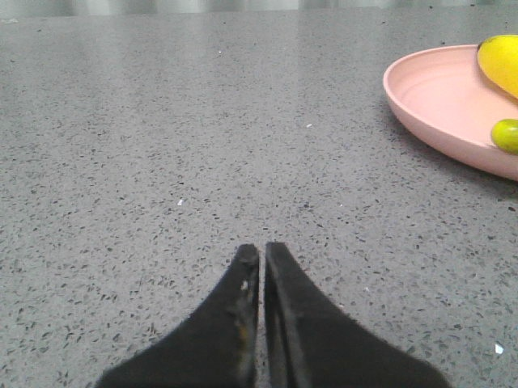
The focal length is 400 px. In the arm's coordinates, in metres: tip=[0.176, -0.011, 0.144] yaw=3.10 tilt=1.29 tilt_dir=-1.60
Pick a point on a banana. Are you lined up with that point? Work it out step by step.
Banana: at (501, 61)
Where the gripper would land if it went straight down: (256, 368)
Error right in the image ≈ 0.183 m
Error up in the image ≈ 0.222 m
Image right, in the arm's axes = (cos(yaw), sin(yaw)) = (cos(3.10), sin(3.10)) = (-0.999, 0.042)
Image up, in the arm's axes = (-sin(yaw), cos(yaw)) = (-0.042, -0.999)
Move = error right * image right + error up * image up = 0.183 * (-0.999, 0.042) + 0.222 * (-0.042, -0.999) = (-0.192, -0.214) m
Goal = tip + move = (0.176, -0.011) + (-0.192, -0.214) = (-0.016, -0.225) m
Distance to move = sqrt((-0.192)^2 + (-0.214)^2) = 0.288 m
Lined up (within 0.02 m)? 0.288 >= 0.02, so no
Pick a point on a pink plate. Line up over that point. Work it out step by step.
Pink plate: at (441, 100)
Where the gripper would land if it went straight down: (256, 368)
Error right in the image ≈ 0.144 m
Error up in the image ≈ 0.216 m
Image right, in the arm's axes = (cos(yaw), sin(yaw)) = (cos(3.10), sin(3.10)) = (-0.999, 0.042)
Image up, in the arm's axes = (-sin(yaw), cos(yaw)) = (-0.042, -0.999)
Move = error right * image right + error up * image up = 0.144 * (-0.999, 0.042) + 0.216 * (-0.042, -0.999) = (-0.153, -0.210) m
Goal = tip + move = (0.176, -0.011) + (-0.153, -0.210) = (0.023, -0.221) m
Distance to move = sqrt((-0.153)^2 + (-0.210)^2) = 0.260 m
Lined up already (within 0.02 m)? 0.260 >= 0.02, so no
